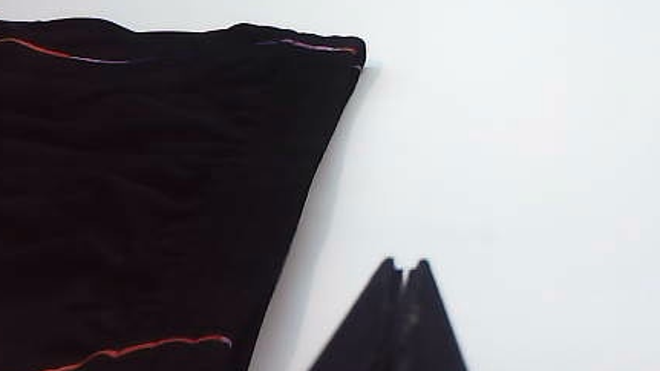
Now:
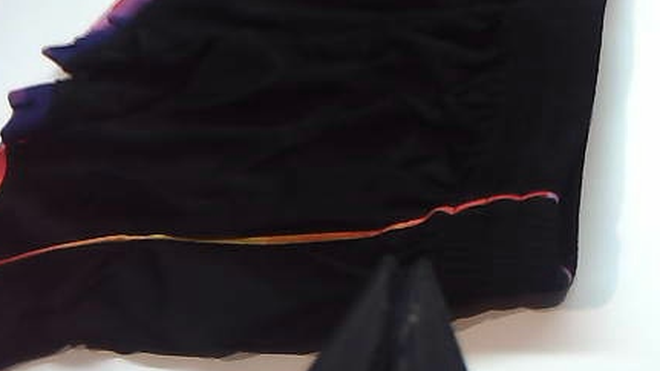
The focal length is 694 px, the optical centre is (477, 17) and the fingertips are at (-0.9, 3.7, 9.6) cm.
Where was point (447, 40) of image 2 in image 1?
[148, 186]
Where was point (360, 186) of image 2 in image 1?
[10, 328]
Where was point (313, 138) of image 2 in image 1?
out of view
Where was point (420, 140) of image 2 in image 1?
[95, 282]
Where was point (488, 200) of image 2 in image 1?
[157, 343]
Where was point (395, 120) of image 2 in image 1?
[70, 261]
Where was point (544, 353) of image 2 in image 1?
out of view
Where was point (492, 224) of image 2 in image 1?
[158, 367]
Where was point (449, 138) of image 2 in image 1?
[127, 283]
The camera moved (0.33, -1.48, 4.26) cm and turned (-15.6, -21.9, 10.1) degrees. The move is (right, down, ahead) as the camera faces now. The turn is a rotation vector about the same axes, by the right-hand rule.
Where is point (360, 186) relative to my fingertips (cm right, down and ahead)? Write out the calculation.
Match in image 1: (10, 328)
Lens distortion: small
Corrected for the turn = (10, 328) rotated by (15.6, 21.9, -10.1) degrees = (381, 133)
Disparity in y = 133 - 186 = -53 px
Pixels from centre = 133 - 17 = 116 px
Depth = (focal length * move down - pixels from centre * move ahead) / disparity = (694 * (-1.48) - 116 * 4.26) / (-53) = (-1027.12 - 494.16) / (-53) = -1521.28 / (-53) = 28.7 cm
Right of the camera = (x - centre x) * depth / focal length = (360 - 477) * 28.7 / 694 = -4.8 cm
Down from the camera = (y - centre y) * depth / focal length = (186 - 17) * 28.7 / 694 = 7.0 cm
From the fingertips = (right, down, depth) - fingertips = (-4.8, 7.0, 28.7) - (-0.9, 3.7, 9.6) = (-3.9, 3.3, 19.1) cm
Between the fingers? no
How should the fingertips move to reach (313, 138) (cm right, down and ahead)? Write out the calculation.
Match in image 1: out of view, so can't triangulate
Depth by eye ~ 32.6 cm
Right of the camera = (x - centre x) * depth / focal length = (313 - 477) * 32.6 / 694 = -7.7 cm
Down from the camera = (y - centre y) * depth / focal length = (138 - 17) * 32.6 / 694 = 5.7 cm
From the fingertips = (right, down, depth) - fingertips = (-7.7, 5.7, 32.6) - (-0.9, 3.7, 9.6) = (-6.8, 2.0, 23.0) cm
Between the fingers? no
